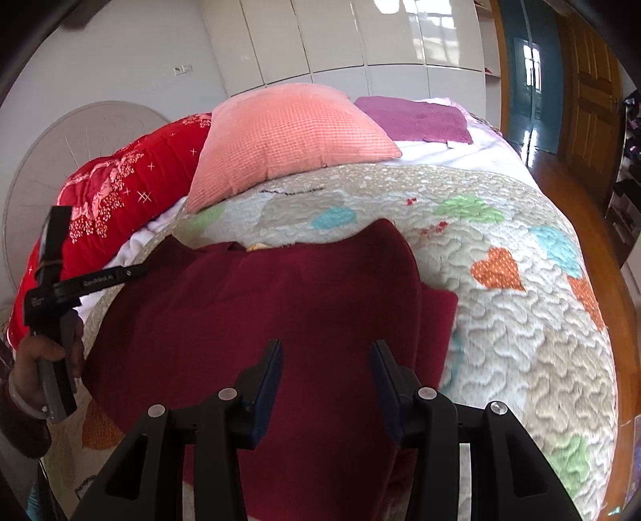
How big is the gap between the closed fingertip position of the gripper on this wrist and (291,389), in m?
0.045

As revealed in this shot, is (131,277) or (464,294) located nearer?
(464,294)

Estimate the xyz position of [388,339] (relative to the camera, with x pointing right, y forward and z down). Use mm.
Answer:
(44, 157, 37)

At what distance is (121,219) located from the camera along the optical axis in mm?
414

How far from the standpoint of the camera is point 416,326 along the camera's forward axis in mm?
157

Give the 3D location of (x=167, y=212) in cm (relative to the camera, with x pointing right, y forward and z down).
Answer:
(-40.0, 53.1, -18.5)

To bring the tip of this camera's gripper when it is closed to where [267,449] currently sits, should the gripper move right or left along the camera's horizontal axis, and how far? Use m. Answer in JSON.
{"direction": "left", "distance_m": 0.035}

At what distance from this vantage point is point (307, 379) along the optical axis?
0.154m

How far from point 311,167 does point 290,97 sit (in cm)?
16.5

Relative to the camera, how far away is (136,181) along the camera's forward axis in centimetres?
42.3

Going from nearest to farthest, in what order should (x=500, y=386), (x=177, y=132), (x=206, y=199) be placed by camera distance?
(x=500, y=386)
(x=206, y=199)
(x=177, y=132)

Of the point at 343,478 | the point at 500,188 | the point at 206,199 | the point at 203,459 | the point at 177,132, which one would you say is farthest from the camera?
the point at 177,132

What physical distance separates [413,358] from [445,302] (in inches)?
2.45

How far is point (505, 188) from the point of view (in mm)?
288

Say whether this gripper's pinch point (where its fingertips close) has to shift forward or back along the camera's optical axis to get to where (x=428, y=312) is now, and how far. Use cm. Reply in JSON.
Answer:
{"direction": "forward", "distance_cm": 5.0}

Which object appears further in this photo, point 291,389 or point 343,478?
point 291,389

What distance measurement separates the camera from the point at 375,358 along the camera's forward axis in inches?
4.02

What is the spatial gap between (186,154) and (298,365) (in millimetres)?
613

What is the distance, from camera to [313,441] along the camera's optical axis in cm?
12.8

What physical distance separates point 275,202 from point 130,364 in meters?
0.308

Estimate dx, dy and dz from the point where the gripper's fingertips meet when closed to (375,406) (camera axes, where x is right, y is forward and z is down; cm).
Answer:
(3.1, 0.4, 3.7)

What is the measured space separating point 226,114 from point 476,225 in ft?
1.731

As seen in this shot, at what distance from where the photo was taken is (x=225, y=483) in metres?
0.040

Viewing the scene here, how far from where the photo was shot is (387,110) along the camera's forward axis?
1.901ft

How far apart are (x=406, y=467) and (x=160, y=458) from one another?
0.128 m

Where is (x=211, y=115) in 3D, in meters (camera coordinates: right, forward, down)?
(-0.347, 0.586, -0.530)

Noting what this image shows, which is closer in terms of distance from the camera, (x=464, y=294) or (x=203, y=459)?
(x=203, y=459)
